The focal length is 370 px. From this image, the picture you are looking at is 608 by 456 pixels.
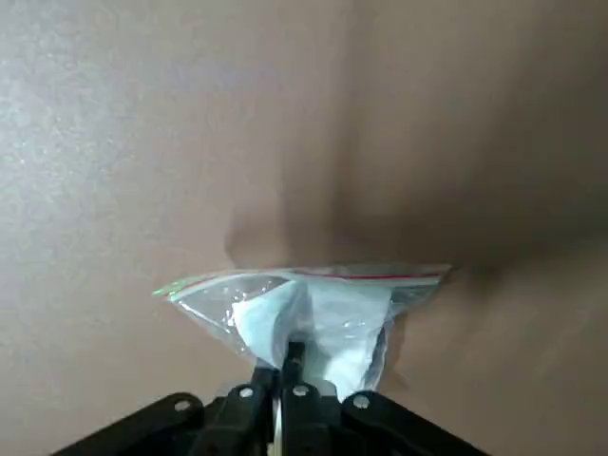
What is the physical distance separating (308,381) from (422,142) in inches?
4.24

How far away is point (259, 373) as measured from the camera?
0.12 metres

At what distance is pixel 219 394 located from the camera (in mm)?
188

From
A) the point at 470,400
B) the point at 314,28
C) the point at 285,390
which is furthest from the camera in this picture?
the point at 470,400

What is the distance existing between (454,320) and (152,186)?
12.7cm

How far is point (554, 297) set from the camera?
0.473ft

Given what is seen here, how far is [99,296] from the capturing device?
0.14 m

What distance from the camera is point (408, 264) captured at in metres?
0.13

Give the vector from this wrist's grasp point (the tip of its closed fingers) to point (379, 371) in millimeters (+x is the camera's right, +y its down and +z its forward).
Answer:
(42, 10, 10)

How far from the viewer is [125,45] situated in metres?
0.09

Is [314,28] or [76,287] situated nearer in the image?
[314,28]

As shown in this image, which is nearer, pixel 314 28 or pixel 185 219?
pixel 314 28

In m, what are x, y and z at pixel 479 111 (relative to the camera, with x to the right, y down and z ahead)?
(0.048, -0.032, 0.100)

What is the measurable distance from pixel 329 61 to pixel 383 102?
0.02m

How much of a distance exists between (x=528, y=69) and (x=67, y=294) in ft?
0.57

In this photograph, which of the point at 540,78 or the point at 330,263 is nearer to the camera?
the point at 540,78

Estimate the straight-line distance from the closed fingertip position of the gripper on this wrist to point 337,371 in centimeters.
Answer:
2.4

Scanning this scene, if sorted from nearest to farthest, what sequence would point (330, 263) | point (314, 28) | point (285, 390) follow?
point (314, 28), point (285, 390), point (330, 263)

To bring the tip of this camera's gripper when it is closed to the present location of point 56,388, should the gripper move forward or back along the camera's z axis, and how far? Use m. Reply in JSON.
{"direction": "forward", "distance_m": 0.030}

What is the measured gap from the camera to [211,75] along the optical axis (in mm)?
95

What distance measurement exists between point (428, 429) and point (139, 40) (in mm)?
120

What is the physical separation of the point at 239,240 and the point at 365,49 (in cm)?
7.2

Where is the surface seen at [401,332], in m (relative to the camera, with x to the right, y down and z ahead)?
(0.041, 0.043, 0.155)

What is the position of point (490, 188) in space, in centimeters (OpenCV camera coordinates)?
(5.8, -1.3, 11.5)

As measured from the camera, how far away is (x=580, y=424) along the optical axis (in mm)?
205

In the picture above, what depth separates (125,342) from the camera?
6.40 inches

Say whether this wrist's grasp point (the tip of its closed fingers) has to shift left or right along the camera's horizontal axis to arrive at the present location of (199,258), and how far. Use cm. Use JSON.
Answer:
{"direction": "left", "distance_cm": 3.0}
